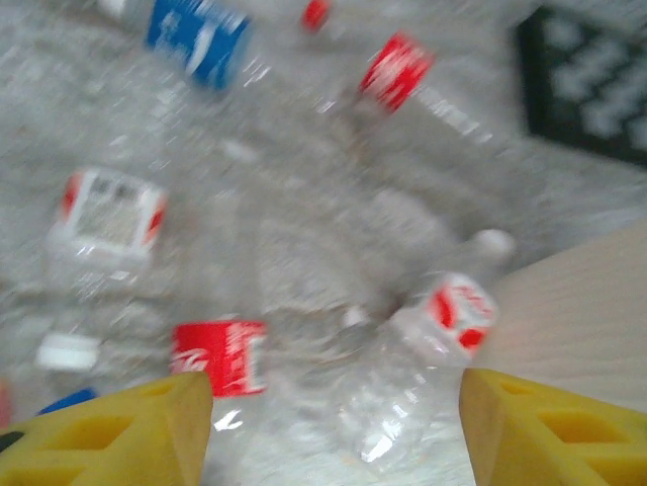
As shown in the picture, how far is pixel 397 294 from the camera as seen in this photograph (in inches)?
14.28

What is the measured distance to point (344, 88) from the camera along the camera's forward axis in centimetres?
41.2

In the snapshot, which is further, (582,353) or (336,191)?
(336,191)

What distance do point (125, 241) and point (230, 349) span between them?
0.10 metres

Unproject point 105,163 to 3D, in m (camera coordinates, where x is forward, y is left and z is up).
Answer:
(0.314, 0.178, 0.064)

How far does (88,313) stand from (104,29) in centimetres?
24.9

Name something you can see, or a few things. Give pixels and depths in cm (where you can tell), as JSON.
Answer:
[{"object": "bin wall", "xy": [586, 303]}, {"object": "red-white label", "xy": [462, 313], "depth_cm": 30.0}]

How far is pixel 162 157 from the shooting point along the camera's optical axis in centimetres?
33.0

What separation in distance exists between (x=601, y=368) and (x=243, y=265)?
254 millimetres

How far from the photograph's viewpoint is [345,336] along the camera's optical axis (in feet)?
1.10

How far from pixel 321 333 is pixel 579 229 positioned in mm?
342

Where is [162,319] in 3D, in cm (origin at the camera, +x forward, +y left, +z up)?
(29.5, 12.4, -5.6)

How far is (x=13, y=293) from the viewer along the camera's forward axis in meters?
0.27

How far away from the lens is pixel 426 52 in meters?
0.47

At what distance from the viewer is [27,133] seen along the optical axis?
0.30 meters

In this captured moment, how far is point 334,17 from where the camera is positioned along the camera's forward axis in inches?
17.21

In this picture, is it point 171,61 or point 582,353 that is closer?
point 582,353
